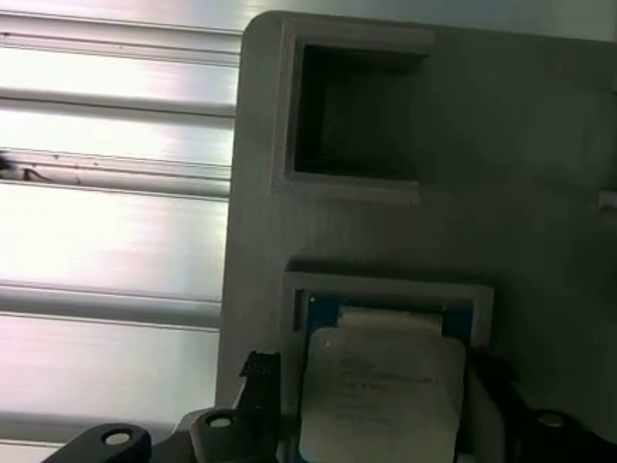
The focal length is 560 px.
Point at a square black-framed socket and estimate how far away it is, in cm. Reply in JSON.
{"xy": [348, 88], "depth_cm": 15.9}
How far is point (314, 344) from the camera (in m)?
0.148
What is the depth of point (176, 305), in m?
0.168
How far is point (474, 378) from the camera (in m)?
0.135
